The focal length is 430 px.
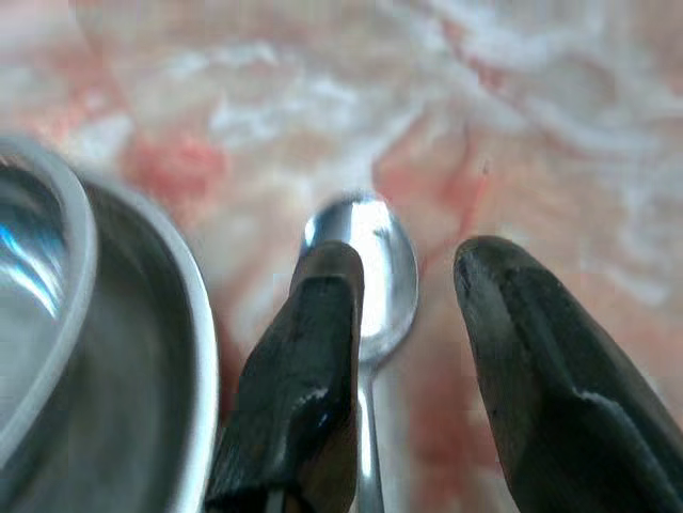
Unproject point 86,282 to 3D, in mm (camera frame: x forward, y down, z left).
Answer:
(97, 6, 57)

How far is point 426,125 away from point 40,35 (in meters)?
0.265

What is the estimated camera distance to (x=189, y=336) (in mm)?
113

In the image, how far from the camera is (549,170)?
19.2 centimetres

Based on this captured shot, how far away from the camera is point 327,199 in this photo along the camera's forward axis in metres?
0.183

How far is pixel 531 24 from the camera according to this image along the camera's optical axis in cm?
28.1

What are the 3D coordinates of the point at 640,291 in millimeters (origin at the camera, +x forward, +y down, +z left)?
(153, 13, -107)

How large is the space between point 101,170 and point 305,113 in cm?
10.2

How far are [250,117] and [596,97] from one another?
0.601 ft

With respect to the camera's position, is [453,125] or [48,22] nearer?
[453,125]

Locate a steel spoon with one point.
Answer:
[369, 262]

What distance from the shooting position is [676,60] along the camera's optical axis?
0.248 m

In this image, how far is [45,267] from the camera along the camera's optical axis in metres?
0.146

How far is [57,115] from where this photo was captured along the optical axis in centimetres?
22.8

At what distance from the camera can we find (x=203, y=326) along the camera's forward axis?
114 mm

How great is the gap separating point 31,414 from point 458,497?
0.101 m

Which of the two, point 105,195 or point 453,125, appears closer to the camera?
point 105,195

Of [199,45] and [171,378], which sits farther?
[199,45]
